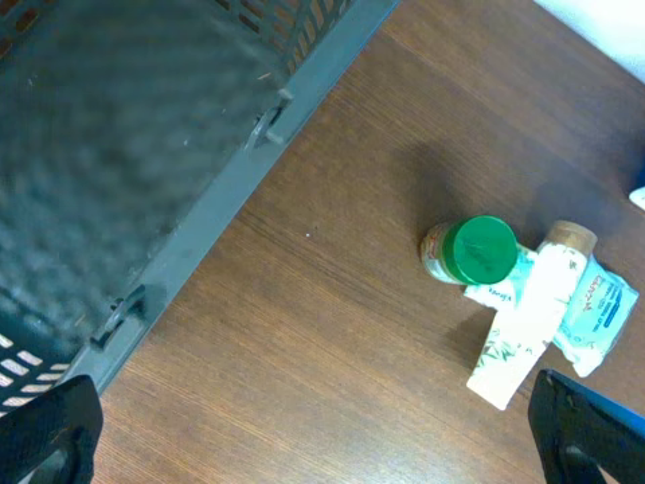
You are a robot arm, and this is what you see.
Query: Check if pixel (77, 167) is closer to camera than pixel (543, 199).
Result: Yep.
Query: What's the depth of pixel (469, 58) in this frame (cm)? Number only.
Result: 50.9
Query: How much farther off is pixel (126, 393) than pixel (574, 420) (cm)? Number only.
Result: 34.7
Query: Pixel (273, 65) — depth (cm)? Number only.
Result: 43.7
